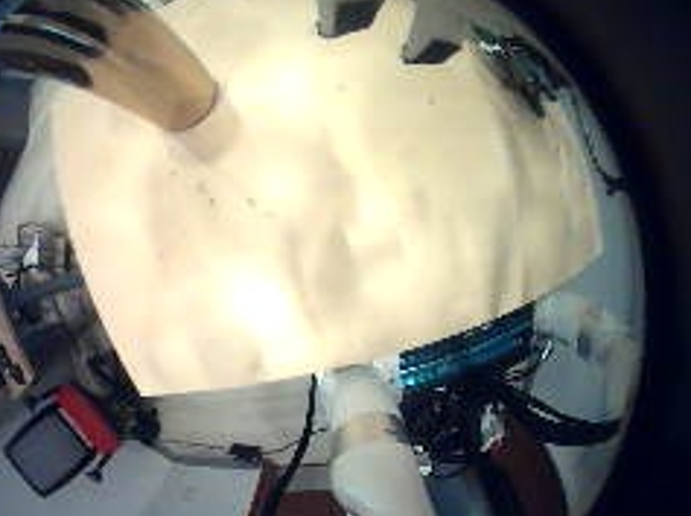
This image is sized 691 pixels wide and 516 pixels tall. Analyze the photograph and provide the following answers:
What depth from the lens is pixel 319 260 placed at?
0.898 feet

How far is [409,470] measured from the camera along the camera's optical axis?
151 mm

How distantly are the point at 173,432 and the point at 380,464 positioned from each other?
176.0 centimetres

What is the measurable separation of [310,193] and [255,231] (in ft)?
0.267

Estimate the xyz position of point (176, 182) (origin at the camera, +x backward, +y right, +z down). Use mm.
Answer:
(-232, -211, -117)

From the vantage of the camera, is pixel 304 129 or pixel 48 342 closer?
pixel 304 129

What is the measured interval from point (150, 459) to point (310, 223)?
214.4 cm

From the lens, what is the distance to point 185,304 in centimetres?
24.4

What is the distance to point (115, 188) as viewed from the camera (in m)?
0.208

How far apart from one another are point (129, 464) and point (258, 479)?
1091mm

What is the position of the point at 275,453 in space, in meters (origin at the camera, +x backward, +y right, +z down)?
(-1.038, -0.332, 1.281)

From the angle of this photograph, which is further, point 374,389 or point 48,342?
point 48,342

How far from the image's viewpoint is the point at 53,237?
0.542 m

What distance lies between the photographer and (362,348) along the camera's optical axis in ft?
0.963

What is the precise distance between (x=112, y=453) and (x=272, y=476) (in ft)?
3.523

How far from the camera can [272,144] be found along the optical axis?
0.833 ft

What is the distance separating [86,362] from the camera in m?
0.692

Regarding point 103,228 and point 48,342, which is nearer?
point 103,228

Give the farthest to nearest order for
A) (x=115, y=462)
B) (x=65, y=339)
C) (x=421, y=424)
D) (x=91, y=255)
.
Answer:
1. (x=65, y=339)
2. (x=115, y=462)
3. (x=421, y=424)
4. (x=91, y=255)

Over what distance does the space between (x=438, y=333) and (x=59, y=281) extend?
1.330 metres

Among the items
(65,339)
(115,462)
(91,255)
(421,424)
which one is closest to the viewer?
(91,255)

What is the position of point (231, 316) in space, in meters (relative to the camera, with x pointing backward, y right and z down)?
(-0.258, -0.149, 0.077)

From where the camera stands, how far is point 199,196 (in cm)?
24.0
